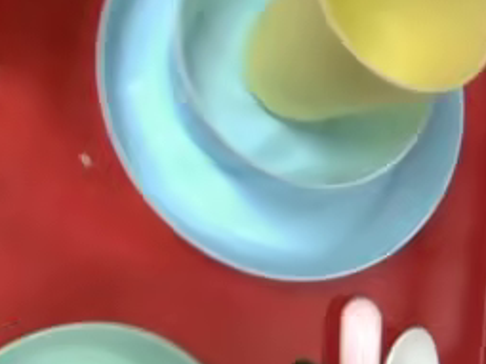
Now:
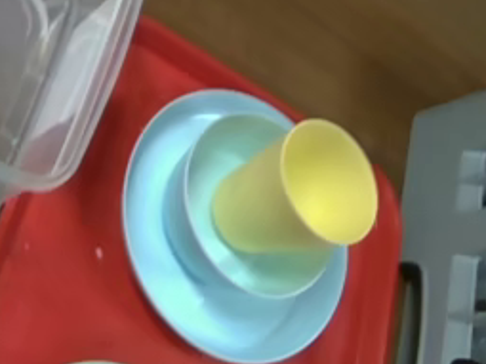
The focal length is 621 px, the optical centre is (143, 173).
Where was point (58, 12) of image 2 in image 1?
out of view
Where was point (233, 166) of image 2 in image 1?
out of view
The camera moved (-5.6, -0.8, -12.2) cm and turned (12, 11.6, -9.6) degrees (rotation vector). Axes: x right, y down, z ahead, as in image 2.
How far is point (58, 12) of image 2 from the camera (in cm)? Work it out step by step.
Match in image 1: out of view, so can't triangulate
Estimated depth: about 41.3 cm
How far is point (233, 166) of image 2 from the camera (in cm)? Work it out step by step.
Match in image 1: out of view, so can't triangulate
Estimated depth: about 42.2 cm
